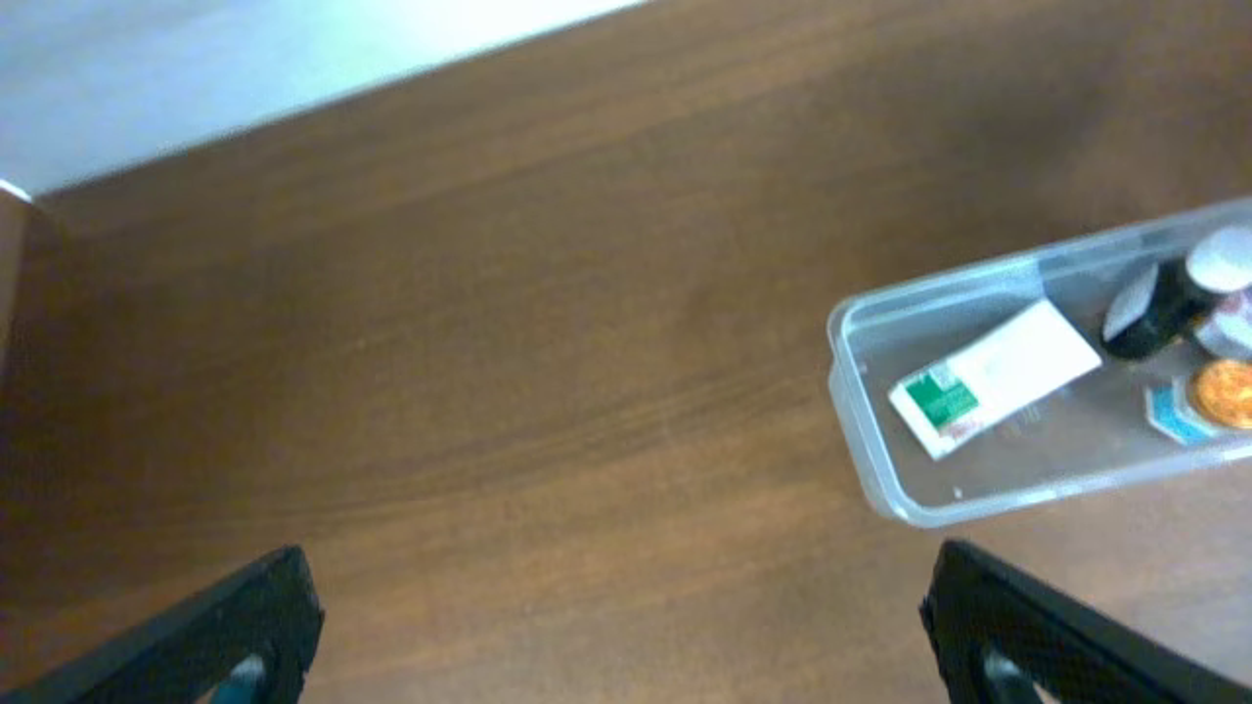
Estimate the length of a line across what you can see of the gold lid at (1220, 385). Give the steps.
Actual span ≈ 3.7 cm
Edges: (1220, 360), (1220, 423)
Apparent span = 423 − 360 = 63 px
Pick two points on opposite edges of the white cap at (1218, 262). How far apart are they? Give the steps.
Actual span ≈ 3.3 cm
Edges: (1218, 231), (1218, 292)
Apparent span = 292 − 231 = 61 px
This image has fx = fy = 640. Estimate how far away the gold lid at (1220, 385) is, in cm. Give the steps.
Depth = focal length × actual span / apparent span = 640 × 3.7 / 63 = 37.6 cm
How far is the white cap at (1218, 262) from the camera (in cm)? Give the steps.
Depth = focal length × actual span / apparent span = 640 × 3.3 / 61 = 34.6 cm
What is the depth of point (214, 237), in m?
0.592
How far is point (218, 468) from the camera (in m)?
0.509
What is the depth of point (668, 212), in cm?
52.5
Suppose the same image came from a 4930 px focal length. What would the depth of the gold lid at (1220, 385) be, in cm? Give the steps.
Depth = focal length × actual span / apparent span = 4930 × 3.7 / 63 = 289.5 cm
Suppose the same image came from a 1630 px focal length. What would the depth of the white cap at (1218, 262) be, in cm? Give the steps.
Depth = focal length × actual span / apparent span = 1630 × 3.3 / 61 = 88.2 cm
